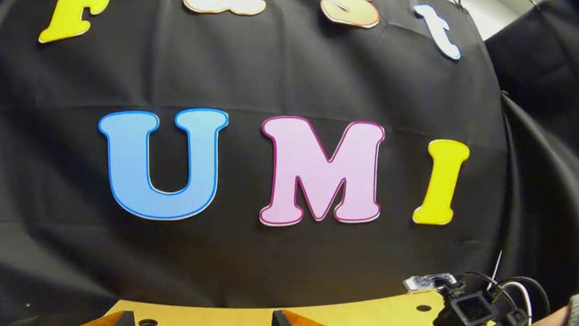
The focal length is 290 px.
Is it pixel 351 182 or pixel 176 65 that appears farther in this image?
pixel 351 182

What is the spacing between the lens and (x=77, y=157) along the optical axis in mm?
584

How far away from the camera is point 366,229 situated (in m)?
0.80

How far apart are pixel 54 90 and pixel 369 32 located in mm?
956

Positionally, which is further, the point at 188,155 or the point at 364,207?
the point at 364,207

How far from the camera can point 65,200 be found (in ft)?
1.88

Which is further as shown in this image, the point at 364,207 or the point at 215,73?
the point at 364,207

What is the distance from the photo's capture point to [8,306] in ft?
1.25

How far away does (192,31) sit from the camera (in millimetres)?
673

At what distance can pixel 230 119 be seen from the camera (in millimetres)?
690

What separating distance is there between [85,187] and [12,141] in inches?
12.09

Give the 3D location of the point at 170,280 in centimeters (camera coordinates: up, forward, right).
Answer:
(-39.0, 70.4, -33.1)

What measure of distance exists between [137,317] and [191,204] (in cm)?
40.5

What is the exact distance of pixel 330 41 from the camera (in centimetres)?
77.3

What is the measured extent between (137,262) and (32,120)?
57.1 cm

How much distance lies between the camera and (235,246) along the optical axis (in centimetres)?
71.4

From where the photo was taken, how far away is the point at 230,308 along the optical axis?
753 mm

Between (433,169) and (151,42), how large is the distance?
93.1 cm

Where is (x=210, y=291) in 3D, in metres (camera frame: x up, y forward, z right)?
(-0.440, 0.744, -0.219)

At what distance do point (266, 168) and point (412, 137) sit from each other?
46.7 cm

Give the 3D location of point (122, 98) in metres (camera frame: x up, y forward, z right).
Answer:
(0.200, 0.619, -0.414)
